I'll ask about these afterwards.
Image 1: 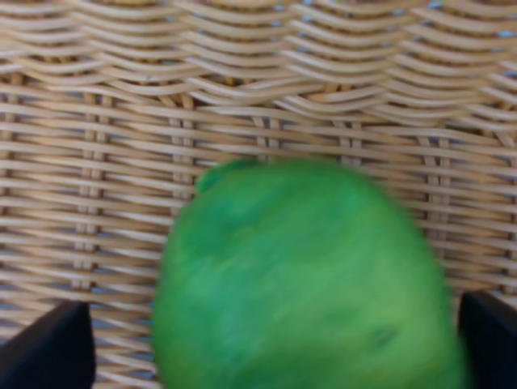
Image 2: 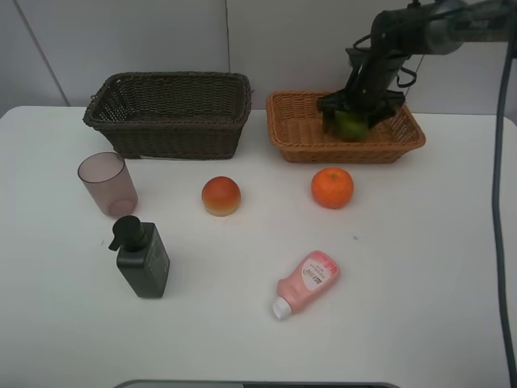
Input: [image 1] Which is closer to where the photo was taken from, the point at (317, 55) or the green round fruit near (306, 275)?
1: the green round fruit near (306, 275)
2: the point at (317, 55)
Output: 1: the green round fruit near (306, 275)
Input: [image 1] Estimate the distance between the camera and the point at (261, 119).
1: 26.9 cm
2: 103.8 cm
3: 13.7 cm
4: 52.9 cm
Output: 3: 13.7 cm
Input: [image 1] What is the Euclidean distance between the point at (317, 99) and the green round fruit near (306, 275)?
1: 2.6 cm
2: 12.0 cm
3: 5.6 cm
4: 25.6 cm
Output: 3: 5.6 cm
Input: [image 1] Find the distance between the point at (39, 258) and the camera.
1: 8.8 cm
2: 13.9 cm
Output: 2: 13.9 cm
